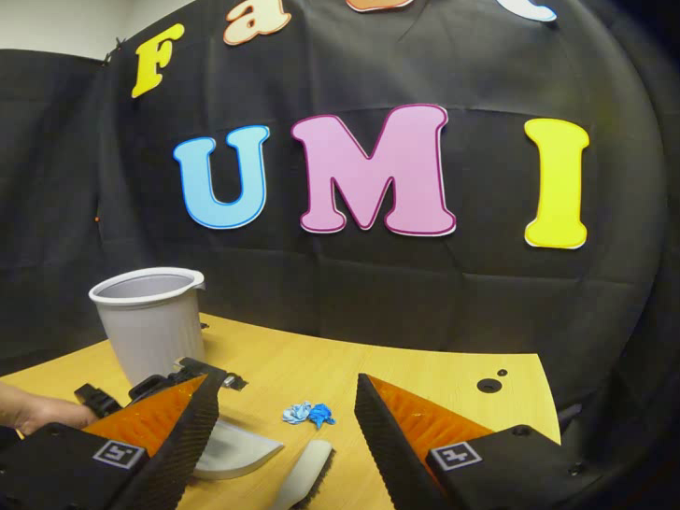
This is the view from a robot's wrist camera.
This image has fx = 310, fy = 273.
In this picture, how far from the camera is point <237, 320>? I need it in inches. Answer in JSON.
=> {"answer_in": 32.8}
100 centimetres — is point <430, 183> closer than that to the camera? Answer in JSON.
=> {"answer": true}
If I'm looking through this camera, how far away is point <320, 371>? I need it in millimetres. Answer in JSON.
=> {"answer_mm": 595}
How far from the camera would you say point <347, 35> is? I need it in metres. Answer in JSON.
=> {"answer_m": 0.511}
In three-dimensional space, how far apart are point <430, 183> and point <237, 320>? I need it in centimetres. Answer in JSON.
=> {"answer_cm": 67.3}
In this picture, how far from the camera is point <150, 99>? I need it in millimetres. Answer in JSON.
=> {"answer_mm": 720}
